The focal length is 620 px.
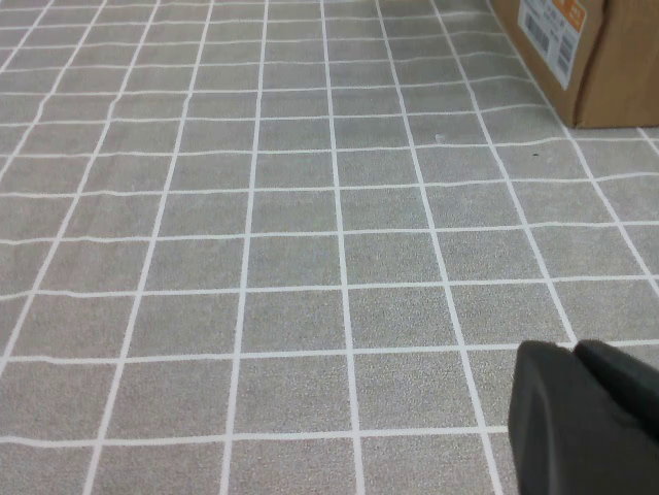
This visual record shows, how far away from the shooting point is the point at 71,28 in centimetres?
51.9

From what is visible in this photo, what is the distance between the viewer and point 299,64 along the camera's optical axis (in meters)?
0.46

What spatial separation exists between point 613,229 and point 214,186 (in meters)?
0.21

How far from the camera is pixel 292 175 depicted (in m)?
0.36

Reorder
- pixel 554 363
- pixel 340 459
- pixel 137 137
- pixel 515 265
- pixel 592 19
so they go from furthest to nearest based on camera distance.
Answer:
pixel 137 137, pixel 592 19, pixel 515 265, pixel 340 459, pixel 554 363

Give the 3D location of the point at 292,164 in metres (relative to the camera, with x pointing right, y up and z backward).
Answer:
(-0.020, 0.058, -0.372)

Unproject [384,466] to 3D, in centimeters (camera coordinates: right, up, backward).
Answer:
(2.2, -7.5, -23.0)

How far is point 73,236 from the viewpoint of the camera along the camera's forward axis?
327mm

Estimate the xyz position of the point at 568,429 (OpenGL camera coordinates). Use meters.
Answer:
(0.031, -0.022, -0.081)

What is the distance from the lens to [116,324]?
0.928ft

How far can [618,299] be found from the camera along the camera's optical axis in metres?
0.29

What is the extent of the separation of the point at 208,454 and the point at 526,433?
0.539ft

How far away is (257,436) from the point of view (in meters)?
0.24

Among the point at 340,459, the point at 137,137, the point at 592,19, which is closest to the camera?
the point at 340,459

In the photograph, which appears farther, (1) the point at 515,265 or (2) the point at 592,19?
(2) the point at 592,19

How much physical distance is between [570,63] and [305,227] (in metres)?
0.19

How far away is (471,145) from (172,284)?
198 mm

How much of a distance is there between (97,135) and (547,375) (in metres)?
0.37

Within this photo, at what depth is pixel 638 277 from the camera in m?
0.30

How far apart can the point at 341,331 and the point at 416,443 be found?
0.06 meters

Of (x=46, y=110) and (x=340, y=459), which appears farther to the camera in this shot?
(x=46, y=110)

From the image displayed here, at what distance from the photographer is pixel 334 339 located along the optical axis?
0.898ft

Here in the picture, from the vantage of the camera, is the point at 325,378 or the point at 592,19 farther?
the point at 592,19
